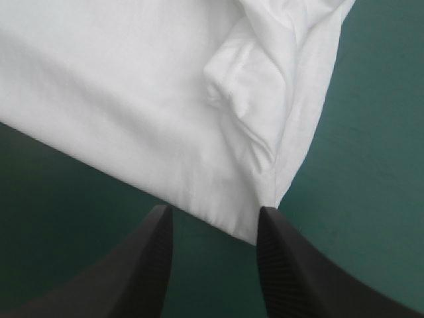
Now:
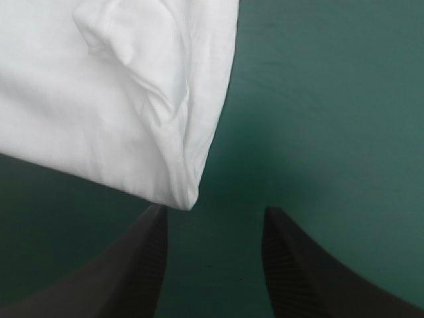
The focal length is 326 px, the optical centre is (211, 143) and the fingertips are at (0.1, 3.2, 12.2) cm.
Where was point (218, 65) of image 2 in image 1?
[307, 125]
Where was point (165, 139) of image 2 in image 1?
[263, 185]
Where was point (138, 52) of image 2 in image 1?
[252, 109]
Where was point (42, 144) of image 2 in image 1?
[142, 170]
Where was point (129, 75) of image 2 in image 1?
[238, 126]
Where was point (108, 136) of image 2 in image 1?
[204, 172]
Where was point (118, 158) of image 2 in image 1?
[207, 192]
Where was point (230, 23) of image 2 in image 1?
[322, 90]
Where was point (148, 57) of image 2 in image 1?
[261, 114]
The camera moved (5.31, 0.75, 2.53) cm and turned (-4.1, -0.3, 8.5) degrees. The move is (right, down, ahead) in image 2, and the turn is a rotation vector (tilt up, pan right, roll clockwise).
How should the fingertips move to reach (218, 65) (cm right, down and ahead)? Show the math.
Match in image 1: (307, 125)
Lens distortion: small
With the camera's turn undone = (307, 125) rotated by (4.1, 0.3, -8.5) degrees = (304, 87)
Shift in x = 304 - 218 = 86 px
Pixels from centre = 304 - 211 = 93 px
Depth = (focal length * move right - pixels from centre * move ahead) / shift = (326 * 5.31 - 93 * 2.53) / 86 = (1731.06 - 235.29) / 86 = 1495.77 / 86 = 17.4 cm
Right of the camera = (x - centre x) * depth / focal length = (218 - 211) * 17.4 / 326 = 0.4 cm
Down from the camera = (y - centre y) * depth / focal length = (65 - 143) * 17.4 / 326 = -4.2 cm
Offset = (right, down, depth) - fingertips = (0.4, -4.2, 17.4) - (0.1, 3.2, 12.2) = (0.3, -7.4, 5.2) cm
If I closed now, would that point be between the fingertips? no
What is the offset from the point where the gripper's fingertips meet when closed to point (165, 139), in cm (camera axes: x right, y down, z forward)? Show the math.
Match in image 1: (263, 185)
Lens distortion: small
With the camera's turn undone = (263, 185) rotated by (4.1, 0.3, -8.5) degrees = (268, 153)
Shift in x = 268 - 165 = 103 px
Pixels from centre = 268 - 211 = 57 px
Depth = (focal length * move right - pixels from centre * move ahead) / shift = (326 * 5.31 - 57 * 2.53) / 103 = (1731.06 - 144.21) / 103 = 1586.85 / 103 = 15.4 cm
Right of the camera = (x - centre x) * depth / focal length = (165 - 211) * 15.4 / 326 = -2.2 cm
Down from the camera = (y - centre y) * depth / focal length = (139 - 143) * 15.4 / 326 = -0.2 cm
Offset = (right, down, depth) - fingertips = (-2.2, -0.2, 15.4) - (0.1, 3.2, 12.2) = (-2.3, -3.4, 3.2) cm
If I closed now, would that point be between the fingertips? no
